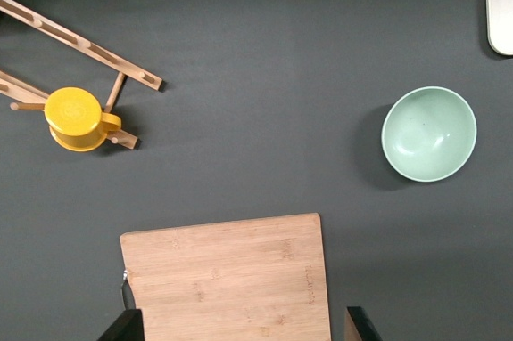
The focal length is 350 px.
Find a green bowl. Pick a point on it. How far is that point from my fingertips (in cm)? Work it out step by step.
Where the fingertips would meet: at (246, 330), depth ≈ 16.4 cm
Green bowl: at (430, 126), depth ≈ 53.3 cm
Forward = object depth - fingertip depth = 53.3 - 16.4 = 36.9 cm
Right of the fingertips ≈ 26.3 cm
Down from the fingertips ≈ -17.6 cm
Distance = √(forward² + right² + down²) = √(36.9² + 26.3² + (-17.6)²) = 48.6 cm
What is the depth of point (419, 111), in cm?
52.9
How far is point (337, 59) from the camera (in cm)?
53.0
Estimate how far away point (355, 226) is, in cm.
56.9
